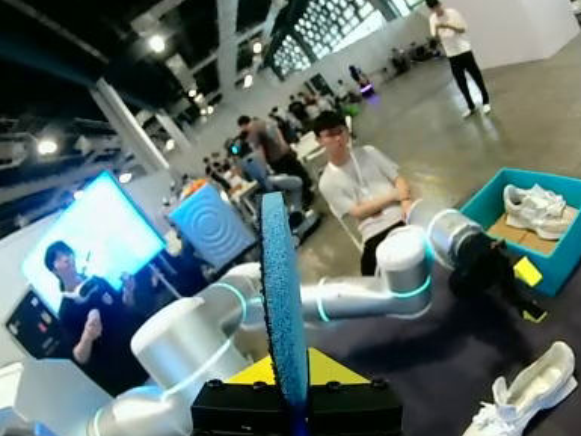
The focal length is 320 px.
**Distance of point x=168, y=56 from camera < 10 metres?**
Yes.

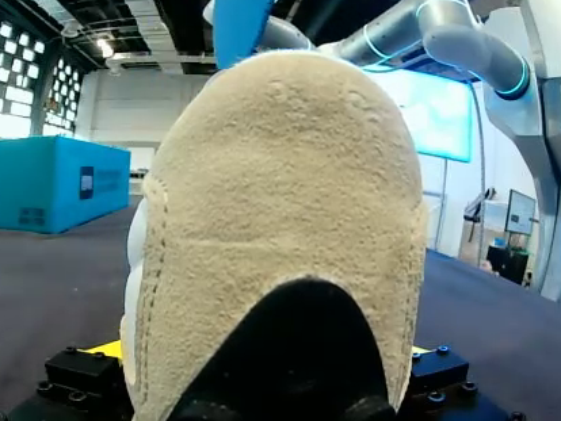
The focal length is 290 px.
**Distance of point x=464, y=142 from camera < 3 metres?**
Yes.

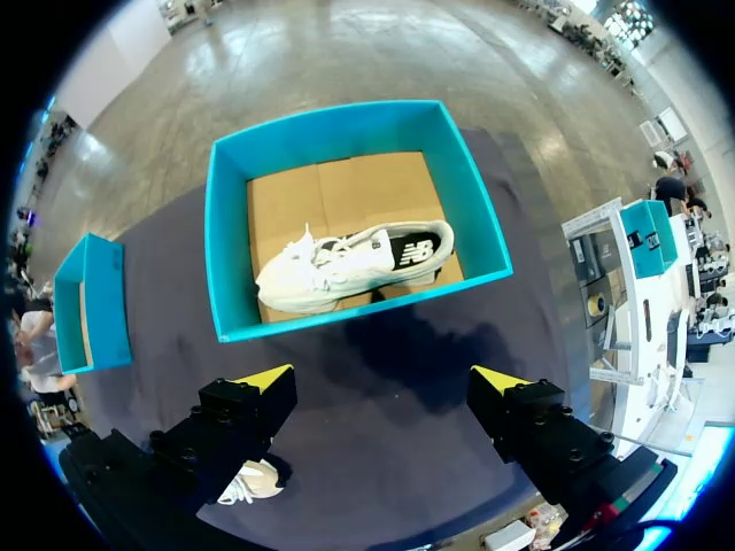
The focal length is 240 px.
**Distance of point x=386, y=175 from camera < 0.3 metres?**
No.

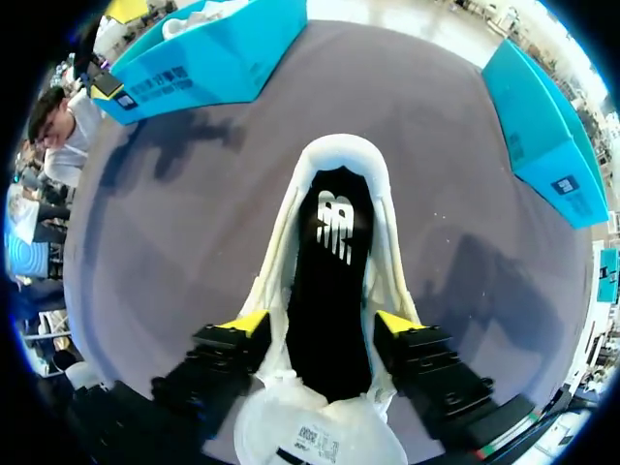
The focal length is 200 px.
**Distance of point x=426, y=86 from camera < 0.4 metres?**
Yes.

